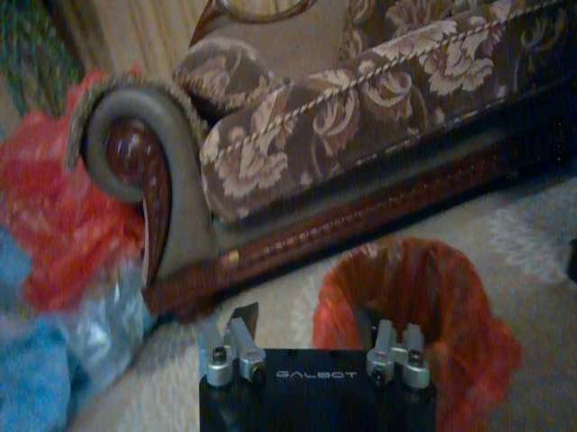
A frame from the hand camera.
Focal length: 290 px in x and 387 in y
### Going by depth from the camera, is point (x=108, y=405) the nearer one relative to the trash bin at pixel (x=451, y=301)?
No.

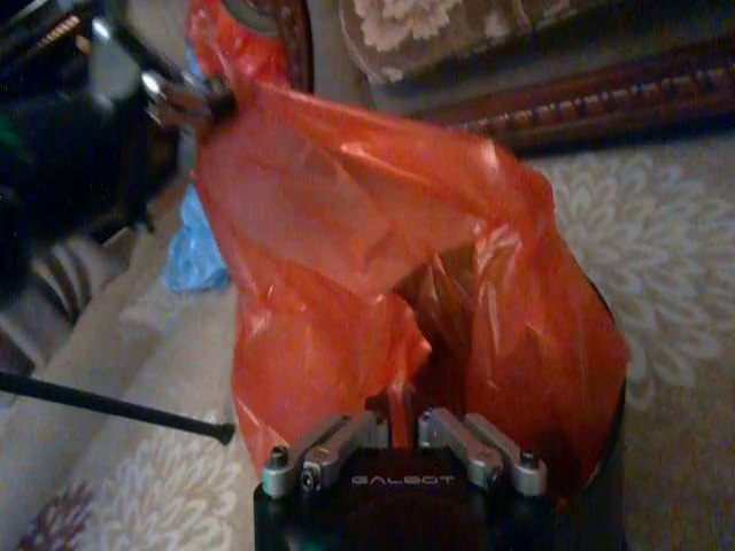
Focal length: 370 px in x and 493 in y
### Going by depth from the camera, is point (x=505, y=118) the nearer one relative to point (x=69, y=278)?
Yes.

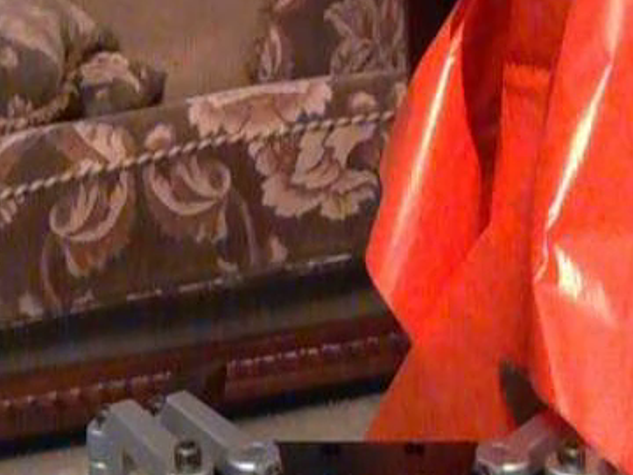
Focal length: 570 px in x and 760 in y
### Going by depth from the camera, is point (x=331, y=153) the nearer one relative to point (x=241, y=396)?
Yes.

